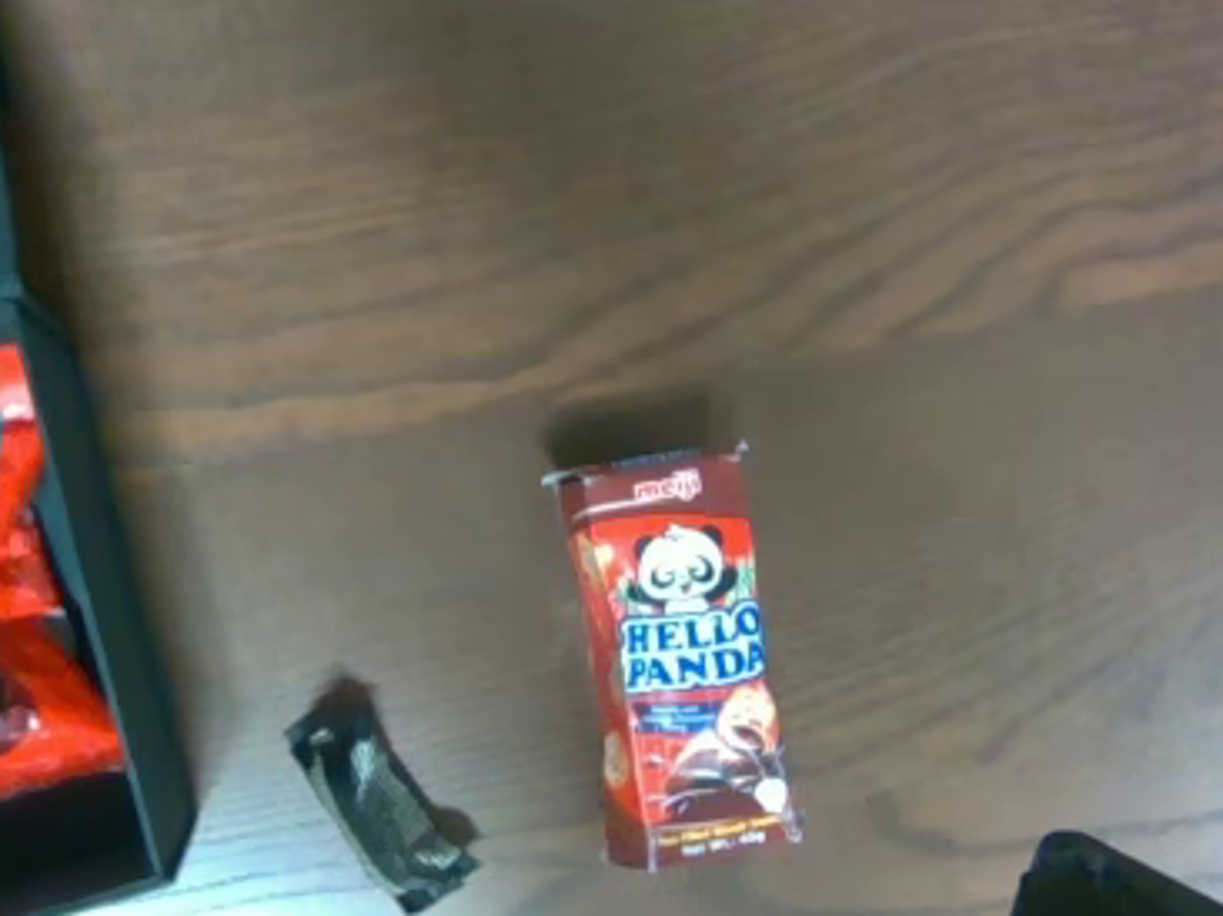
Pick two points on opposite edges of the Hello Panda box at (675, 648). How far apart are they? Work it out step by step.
Actual span: about 14.1 cm
Endpoints: (644, 461), (711, 856)
Span in pixels = sqrt((711 - 644)^2 + (856 - 461)^2) = 401 px
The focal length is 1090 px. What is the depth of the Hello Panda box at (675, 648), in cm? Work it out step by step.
Distance from the camera = focal length * actual span / span in pixels = 1090 * 14.1 / 401 = 38.3 cm
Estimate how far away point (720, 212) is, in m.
0.44
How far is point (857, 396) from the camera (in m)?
0.44
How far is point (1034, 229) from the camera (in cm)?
45.8
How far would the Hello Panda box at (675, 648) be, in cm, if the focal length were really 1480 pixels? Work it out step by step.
Distance from the camera = focal length * actual span / span in pixels = 1480 * 14.1 / 401 = 52.0 cm
